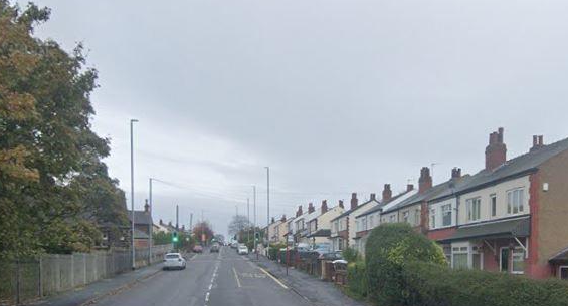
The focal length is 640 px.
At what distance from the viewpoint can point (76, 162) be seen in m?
20.7

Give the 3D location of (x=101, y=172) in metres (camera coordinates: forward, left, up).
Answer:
(46.24, 13.22, -1.40)

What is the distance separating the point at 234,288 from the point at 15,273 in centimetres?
1153

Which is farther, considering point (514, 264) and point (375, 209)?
point (375, 209)

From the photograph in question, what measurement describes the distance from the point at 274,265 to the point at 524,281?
4836 cm

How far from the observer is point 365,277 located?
83.2 feet

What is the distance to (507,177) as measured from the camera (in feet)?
107

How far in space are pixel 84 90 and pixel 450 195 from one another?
2571cm

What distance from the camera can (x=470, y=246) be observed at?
37.4 m

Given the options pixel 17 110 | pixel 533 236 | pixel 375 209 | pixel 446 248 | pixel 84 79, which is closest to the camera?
pixel 17 110

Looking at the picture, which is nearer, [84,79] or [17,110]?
[17,110]

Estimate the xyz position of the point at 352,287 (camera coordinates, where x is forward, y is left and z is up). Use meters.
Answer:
(28.63, -3.11, -6.12)

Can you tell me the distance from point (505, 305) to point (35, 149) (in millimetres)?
13787

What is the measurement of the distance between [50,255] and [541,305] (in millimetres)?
22639

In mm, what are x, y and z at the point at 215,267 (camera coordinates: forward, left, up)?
(57382, 6178, -10383)

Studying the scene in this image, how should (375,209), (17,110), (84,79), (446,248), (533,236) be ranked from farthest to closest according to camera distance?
(375,209) > (446,248) > (533,236) > (84,79) > (17,110)

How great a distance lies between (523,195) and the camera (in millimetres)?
31001

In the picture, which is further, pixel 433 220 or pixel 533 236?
pixel 433 220

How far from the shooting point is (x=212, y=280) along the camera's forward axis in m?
38.6

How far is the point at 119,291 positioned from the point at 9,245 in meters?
9.15

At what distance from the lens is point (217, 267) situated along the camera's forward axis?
5732 centimetres

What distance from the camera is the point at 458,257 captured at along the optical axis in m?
39.8

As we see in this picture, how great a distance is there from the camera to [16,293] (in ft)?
76.3
